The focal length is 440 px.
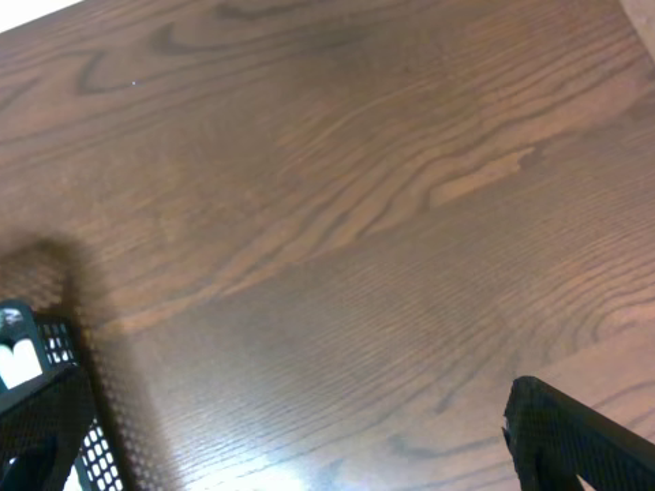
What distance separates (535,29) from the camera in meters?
0.473

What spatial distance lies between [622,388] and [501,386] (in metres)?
0.113

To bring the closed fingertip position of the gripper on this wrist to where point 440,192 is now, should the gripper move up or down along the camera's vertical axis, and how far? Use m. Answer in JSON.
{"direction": "up", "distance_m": 0.086}

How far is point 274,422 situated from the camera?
41.0 centimetres

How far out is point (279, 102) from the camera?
0.449m

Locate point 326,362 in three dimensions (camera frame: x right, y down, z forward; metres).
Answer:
(-0.001, 0.110, 0.420)

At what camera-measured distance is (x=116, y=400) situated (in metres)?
0.404

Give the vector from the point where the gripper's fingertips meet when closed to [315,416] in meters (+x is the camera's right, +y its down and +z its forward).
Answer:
(-0.004, 0.125, 0.319)

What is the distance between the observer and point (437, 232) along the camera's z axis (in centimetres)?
44.1

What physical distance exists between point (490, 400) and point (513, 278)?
0.116 meters

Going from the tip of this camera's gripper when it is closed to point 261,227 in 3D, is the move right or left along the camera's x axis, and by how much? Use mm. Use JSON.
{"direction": "left", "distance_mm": 58}

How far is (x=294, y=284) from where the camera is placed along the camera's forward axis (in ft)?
1.401

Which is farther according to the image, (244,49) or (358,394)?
(244,49)

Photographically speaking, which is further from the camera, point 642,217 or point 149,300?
point 642,217

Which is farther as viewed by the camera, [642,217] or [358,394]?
[642,217]

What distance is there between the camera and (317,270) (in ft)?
1.410

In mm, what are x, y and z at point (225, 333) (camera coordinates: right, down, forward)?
(-98, 84, 418)

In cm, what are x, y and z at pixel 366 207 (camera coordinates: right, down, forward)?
(3.7, -3.7, 44.0)

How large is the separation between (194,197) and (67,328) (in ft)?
0.569

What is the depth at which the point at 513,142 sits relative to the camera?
0.456m

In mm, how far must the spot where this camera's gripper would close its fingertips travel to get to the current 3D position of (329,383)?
337

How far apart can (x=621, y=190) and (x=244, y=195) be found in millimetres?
372

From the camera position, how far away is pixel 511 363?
429 millimetres

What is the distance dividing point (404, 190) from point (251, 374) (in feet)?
0.760

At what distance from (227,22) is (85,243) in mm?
271
